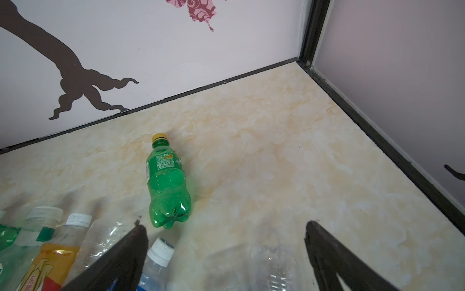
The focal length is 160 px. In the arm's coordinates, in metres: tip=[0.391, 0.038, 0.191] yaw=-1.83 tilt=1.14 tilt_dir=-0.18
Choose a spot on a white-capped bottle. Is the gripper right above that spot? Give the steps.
White-capped bottle: at (161, 251)
Where the gripper would land: (245, 256)
Error right in the picture ≈ -0.106 m
Error up in the picture ≈ 0.003 m
Picture right, in the arm's axes = (cos(yaw), sin(yaw)) = (cos(-1.83), sin(-1.83)) = (-0.256, -0.967)
Picture up, in the arm's axes = (-sin(yaw), cos(yaw)) = (0.967, -0.256)
Move = error right · picture right + error up · picture up = -0.106 · (-0.256, -0.967) + 0.003 · (0.967, -0.256) = (0.030, 0.102) m
New position = tip + move = (0.391, 0.038) + (0.030, 0.102) = (0.421, 0.140) m
Length of the move = √(0.030² + 0.102²) = 0.106 m
Lined up (within 0.02 m)? 0.106 ≥ 0.02, so no
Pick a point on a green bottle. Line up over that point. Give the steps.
Green bottle: at (167, 181)
Where the gripper would land: (245, 256)
Error right in the picture ≈ -0.110 m
Error up in the picture ≈ 0.088 m
Picture right, in the arm's axes = (cos(yaw), sin(yaw)) = (cos(-1.83), sin(-1.83)) = (-0.256, -0.967)
Picture up, in the arm's axes = (-sin(yaw), cos(yaw)) = (0.967, -0.256)
Move = error right · picture right + error up · picture up = -0.110 · (-0.256, -0.967) + 0.088 · (0.967, -0.256) = (0.113, 0.084) m
New position = tip + move = (0.391, 0.038) + (0.113, 0.084) = (0.504, 0.122) m
Length of the move = √(0.113² + 0.084²) = 0.141 m
Lined up to begin with (within 0.02 m)? 0.141 ≥ 0.02, so no
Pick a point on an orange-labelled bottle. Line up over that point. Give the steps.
Orange-labelled bottle: at (50, 264)
Where the gripper would land: (245, 256)
Error right in the picture ≈ -0.249 m
Error up in the picture ≈ -0.009 m
Picture right, in the arm's axes = (cos(yaw), sin(yaw)) = (cos(-1.83), sin(-1.83)) = (-0.256, -0.967)
Picture up, in the arm's axes = (-sin(yaw), cos(yaw)) = (0.967, -0.256)
Move = error right · picture right + error up · picture up = -0.249 · (-0.256, -0.967) + (-0.009) · (0.967, -0.256) = (0.055, 0.243) m
New position = tip + move = (0.391, 0.038) + (0.055, 0.243) = (0.446, 0.281) m
Length of the move = √(0.055² + 0.243²) = 0.249 m
Lined up to begin with (within 0.02 m)? 0.249 ≥ 0.02, so no
